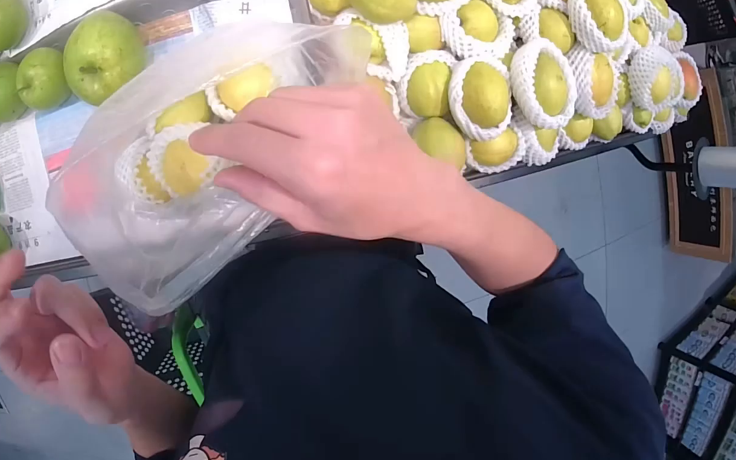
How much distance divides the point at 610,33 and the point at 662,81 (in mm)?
175

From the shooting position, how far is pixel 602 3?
0.306 metres

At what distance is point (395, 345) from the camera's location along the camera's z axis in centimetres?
28.2

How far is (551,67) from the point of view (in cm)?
35.6

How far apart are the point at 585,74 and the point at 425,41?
20.5cm

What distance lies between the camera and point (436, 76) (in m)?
0.380

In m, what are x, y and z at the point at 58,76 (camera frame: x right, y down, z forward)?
(-0.348, -0.165, 0.287)

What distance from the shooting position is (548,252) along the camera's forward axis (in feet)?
1.028

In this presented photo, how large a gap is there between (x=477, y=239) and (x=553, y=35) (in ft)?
0.977

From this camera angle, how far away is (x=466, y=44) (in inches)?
14.24

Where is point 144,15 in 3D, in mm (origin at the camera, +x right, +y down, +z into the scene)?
(-257, -246, 324)

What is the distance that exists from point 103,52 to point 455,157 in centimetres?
38.6

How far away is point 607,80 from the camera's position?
37.8 cm

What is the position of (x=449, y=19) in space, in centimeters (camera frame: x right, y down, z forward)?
(9.5, -22.5, 35.5)

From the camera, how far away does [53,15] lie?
0.270 m

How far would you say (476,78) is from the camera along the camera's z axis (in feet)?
1.176
